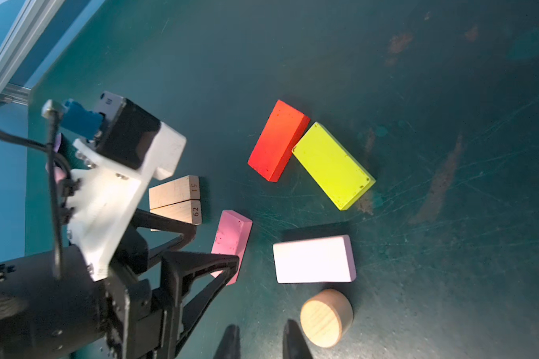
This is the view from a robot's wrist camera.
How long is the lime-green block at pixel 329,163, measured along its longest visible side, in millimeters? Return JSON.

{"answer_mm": 61}

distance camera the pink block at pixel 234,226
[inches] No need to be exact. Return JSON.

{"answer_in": 10}

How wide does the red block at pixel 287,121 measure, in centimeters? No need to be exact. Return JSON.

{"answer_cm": 3}

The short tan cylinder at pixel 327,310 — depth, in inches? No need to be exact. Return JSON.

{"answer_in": 7}

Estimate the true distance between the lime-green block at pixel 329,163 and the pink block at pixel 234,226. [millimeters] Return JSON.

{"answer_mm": 103}

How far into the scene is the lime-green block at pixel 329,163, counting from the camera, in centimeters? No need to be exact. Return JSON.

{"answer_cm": 20}

